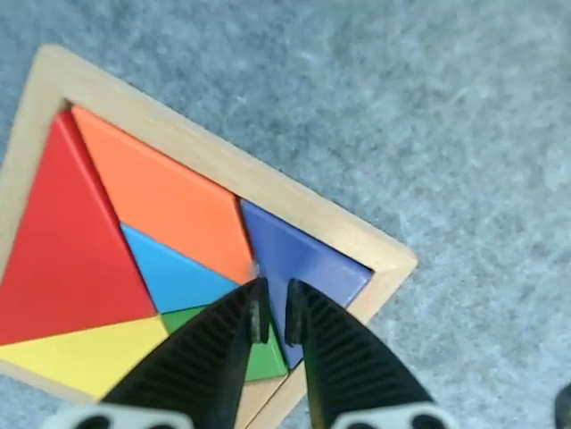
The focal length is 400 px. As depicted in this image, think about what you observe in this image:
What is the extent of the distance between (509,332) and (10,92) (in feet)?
0.593

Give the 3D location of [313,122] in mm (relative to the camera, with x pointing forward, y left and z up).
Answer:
(116, -5, 27)

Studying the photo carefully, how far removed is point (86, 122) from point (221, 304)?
61mm

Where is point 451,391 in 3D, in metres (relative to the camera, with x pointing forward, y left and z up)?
(0.161, -0.061, -0.070)

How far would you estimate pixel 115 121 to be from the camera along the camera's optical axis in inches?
4.29

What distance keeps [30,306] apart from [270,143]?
97mm

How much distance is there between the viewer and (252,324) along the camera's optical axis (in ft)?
0.366

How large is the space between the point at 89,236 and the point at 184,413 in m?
0.069

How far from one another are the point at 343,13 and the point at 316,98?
0.022m

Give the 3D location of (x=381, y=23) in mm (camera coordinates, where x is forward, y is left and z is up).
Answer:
(105, -22, 50)

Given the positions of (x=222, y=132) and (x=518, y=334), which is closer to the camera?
(x=222, y=132)

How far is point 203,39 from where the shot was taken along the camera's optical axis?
10.8 cm

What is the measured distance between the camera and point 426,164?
4.78 inches

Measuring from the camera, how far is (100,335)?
0.140m

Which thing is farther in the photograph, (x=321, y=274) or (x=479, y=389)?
(x=479, y=389)

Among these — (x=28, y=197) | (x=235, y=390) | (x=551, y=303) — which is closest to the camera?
(x=235, y=390)

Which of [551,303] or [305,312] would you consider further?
[551,303]

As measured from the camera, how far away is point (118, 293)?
0.432 ft

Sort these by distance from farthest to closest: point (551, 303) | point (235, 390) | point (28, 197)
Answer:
point (551, 303)
point (28, 197)
point (235, 390)

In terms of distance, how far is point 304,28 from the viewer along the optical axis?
0.348ft

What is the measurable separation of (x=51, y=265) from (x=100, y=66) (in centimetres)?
6.3

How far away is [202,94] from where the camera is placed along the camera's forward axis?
0.114 metres

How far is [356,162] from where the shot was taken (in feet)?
0.398
